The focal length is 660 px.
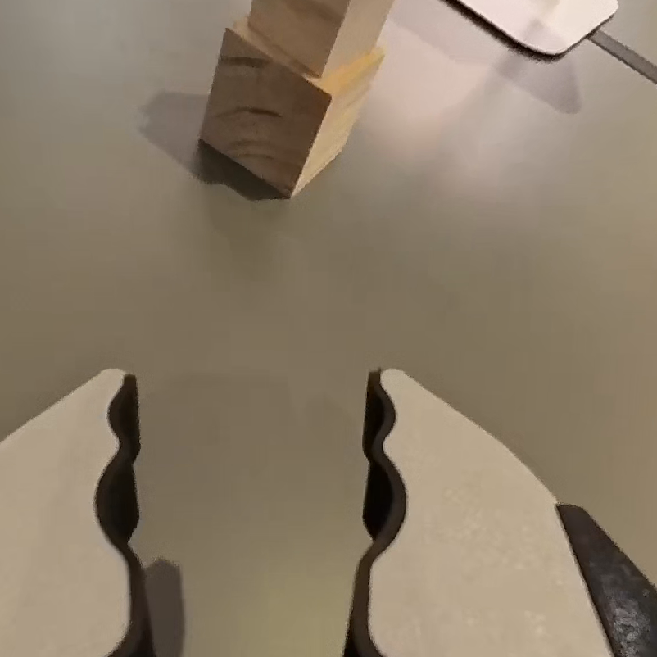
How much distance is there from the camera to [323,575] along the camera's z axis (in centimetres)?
19.7

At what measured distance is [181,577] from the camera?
18.0 centimetres

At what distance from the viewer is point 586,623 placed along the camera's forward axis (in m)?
0.074

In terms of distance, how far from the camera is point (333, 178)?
1.063ft

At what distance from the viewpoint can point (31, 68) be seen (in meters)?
0.296

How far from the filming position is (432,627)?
71 millimetres

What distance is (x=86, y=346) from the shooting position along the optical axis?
217 millimetres

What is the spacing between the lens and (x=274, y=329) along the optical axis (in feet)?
0.828
